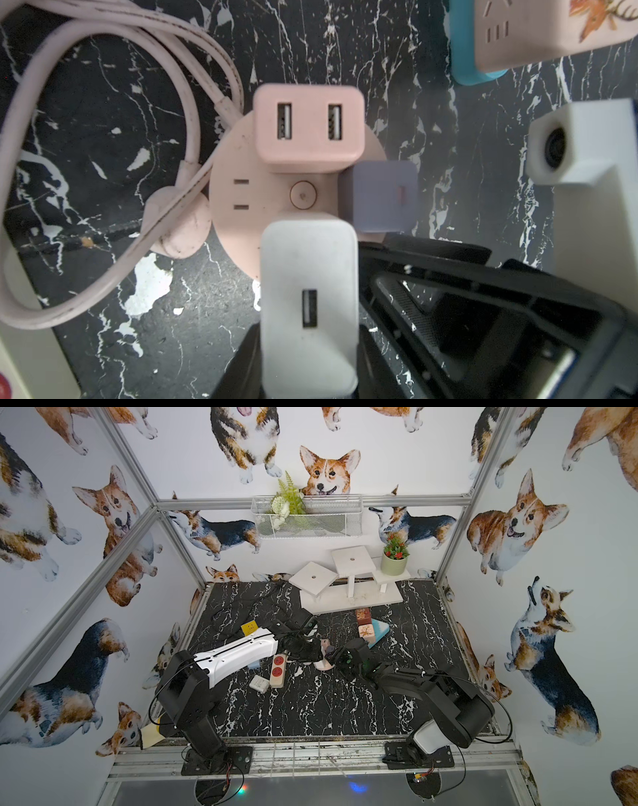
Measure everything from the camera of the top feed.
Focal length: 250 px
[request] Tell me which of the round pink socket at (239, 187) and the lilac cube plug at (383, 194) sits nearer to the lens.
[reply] lilac cube plug
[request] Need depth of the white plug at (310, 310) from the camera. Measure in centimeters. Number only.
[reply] 8.0
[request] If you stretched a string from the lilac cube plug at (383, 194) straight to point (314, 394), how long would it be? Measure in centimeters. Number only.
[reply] 7.1
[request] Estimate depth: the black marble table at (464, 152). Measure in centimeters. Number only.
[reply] 22.9
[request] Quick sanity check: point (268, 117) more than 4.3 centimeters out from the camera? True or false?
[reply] True.
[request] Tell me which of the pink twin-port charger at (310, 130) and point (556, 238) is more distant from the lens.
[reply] point (556, 238)
